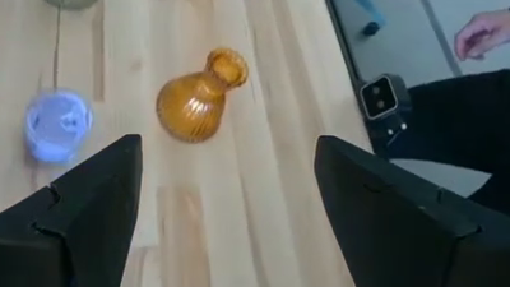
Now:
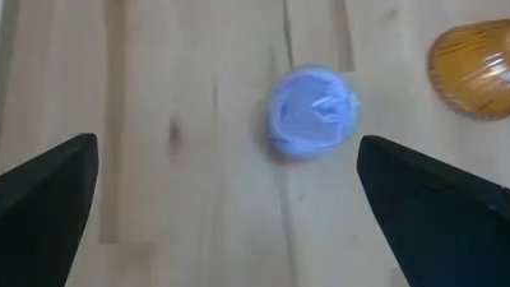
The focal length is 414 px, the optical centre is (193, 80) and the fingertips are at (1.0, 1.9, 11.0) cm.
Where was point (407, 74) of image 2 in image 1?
[142, 109]
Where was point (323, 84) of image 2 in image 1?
[70, 104]
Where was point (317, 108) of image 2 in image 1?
[63, 120]
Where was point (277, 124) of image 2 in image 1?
[30, 131]
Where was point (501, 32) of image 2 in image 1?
[195, 80]
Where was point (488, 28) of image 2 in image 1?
[190, 78]
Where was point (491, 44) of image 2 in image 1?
[190, 87]
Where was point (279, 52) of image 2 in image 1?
[46, 83]
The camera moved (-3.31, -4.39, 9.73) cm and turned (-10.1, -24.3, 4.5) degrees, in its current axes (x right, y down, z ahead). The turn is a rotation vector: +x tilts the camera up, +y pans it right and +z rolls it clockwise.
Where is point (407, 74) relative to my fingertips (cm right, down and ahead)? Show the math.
Match in image 1: (142, 109)
Lens distortion: small
Without the rotation = (142, 109) rotated by (10.1, 24.3, -4.5) degrees = (322, 31)
Disparity in x = 322 - 407 = -85 px
Pixels from centre = 322 - 193 = 129 px
Depth = (focal length * move right - pixels from centre * move ahead) / disparity = (414 * (-3.31) - 129 * 9.73) / (-85) = (-1370.34 - 1255.17) / (-85) = -2625.51 / (-85) = 30.9 cm
Right of the camera = (x - centre x) * depth / focal length = (407 - 193) * 30.9 / 414 = 16.0 cm
Down from the camera = (y - centre y) * depth / focal length = (74 - 80) * 30.9 / 414 = -0.4 cm
From the fingertips = (right, down, depth) - fingertips = (16.0, -0.4, 30.9) - (1.0, 1.9, 11.0) = (15.0, -2.3, 19.9) cm
Is that point where the fingertips would close? no
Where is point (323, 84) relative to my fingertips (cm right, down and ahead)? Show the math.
Match in image 1: (70, 104)
Lens distortion: small
Without the rotation = (70, 104) rotated by (10.1, 24.3, -4.5) degrees = (249, 33)
Disparity in x = 249 - 323 = -74 px
Pixels from centre = 249 - 193 = 56 px
Depth = (focal length * move right - pixels from centre * move ahead) / disparity = (414 * (-3.31) - 56 * 9.73) / (-74) = (-1370.34 - 544.88) / (-74) = -1915.22 / (-74) = 25.9 cm
Right of the camera = (x - centre x) * depth / focal length = (323 - 193) * 25.9 / 414 = 8.1 cm
Down from the camera = (y - centre y) * depth / focal length = (84 - 80) * 25.9 / 414 = 0.3 cm
From the fingertips = (right, down, depth) - fingertips = (8.1, 0.3, 25.9) - (1.0, 1.9, 11.0) = (7.1, -1.6, 14.9) cm
Is that point where the fingertips would close? no
